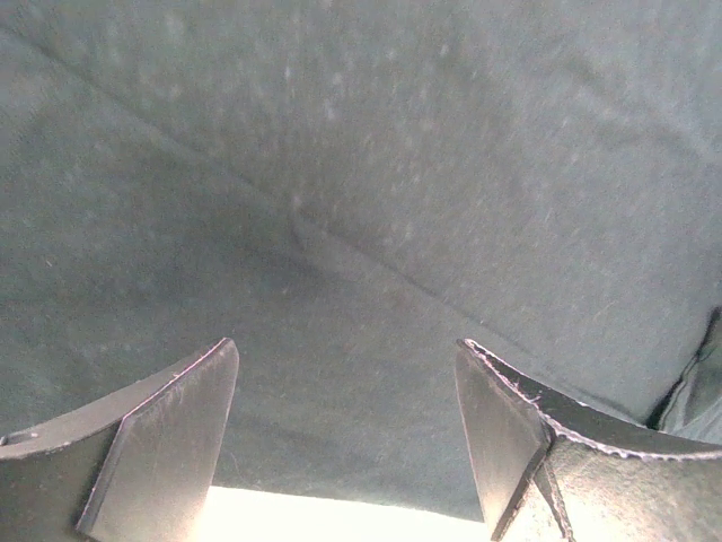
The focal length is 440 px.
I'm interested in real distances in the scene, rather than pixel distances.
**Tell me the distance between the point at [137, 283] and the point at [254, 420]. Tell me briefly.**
Best guess: 8.3 cm.

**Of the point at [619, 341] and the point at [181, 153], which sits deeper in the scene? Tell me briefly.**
I'd go with the point at [619, 341].

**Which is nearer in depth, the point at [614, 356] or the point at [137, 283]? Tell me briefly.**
That's the point at [137, 283].

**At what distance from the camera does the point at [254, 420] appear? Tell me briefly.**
I'd estimate 20.4 cm.

